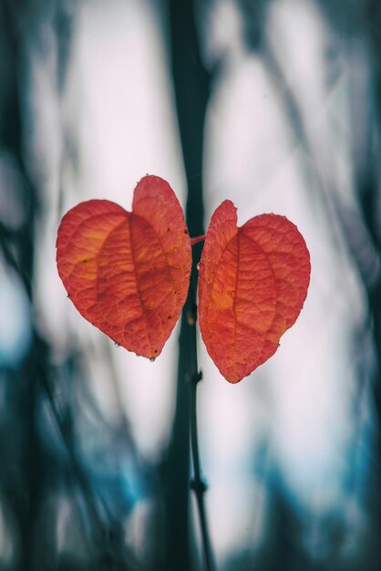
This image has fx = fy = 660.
3D distance between pixel (147, 290) and the red leaf at (250, 288)	4.2 cm
3D distance between pixel (247, 264) and pixel (172, 281)	3.1 cm
the red leaf at (250, 288) range from camera	27.4 cm
pixel (247, 264) depth (from camera)	27.1 cm
depth to pixel (172, 281)	26.8 cm
pixel (253, 252) observed depth	27.1 cm
range to pixel (147, 290)	26.8 cm
